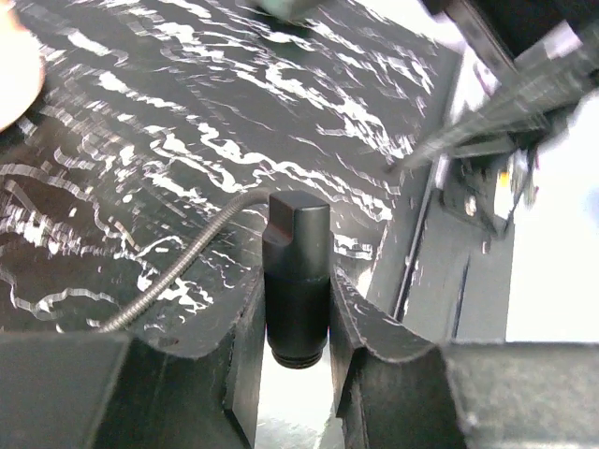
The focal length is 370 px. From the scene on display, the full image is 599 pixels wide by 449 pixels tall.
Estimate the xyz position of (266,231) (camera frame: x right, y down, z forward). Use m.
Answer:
(-0.012, 0.001, 0.128)

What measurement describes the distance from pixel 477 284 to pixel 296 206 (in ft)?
1.20

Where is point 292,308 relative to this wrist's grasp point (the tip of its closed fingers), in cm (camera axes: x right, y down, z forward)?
(-0.1, 0.8, -2.4)

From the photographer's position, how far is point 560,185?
1.755 ft

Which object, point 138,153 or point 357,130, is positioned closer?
point 138,153

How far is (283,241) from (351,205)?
309 mm

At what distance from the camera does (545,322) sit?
417 mm

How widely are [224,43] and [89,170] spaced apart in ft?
0.83

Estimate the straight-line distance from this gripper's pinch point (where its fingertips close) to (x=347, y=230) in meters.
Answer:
0.26

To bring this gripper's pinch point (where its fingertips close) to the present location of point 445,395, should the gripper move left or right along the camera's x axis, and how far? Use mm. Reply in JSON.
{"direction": "right", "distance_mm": 17}

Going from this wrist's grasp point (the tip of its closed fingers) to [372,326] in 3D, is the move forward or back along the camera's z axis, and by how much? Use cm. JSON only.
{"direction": "back", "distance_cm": 6.2}

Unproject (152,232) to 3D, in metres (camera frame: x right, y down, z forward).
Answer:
(-0.142, 0.004, 0.347)

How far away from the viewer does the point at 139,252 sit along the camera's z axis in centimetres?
33.6

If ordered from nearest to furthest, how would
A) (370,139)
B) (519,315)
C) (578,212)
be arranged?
(519,315)
(370,139)
(578,212)

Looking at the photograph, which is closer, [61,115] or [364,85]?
[61,115]

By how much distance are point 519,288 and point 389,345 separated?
1.416 feet

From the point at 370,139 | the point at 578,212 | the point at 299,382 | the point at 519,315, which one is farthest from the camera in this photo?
the point at 578,212

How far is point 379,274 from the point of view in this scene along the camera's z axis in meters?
0.40

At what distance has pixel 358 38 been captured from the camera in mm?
567

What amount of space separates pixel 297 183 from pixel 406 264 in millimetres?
154

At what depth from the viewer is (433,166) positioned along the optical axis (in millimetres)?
488

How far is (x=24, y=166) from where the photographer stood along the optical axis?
34.3cm

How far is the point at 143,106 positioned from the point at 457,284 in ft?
1.33

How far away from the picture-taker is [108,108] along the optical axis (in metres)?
0.40

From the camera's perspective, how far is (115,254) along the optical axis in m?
0.33

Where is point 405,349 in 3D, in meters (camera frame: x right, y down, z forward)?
(0.020, 0.024, 0.071)
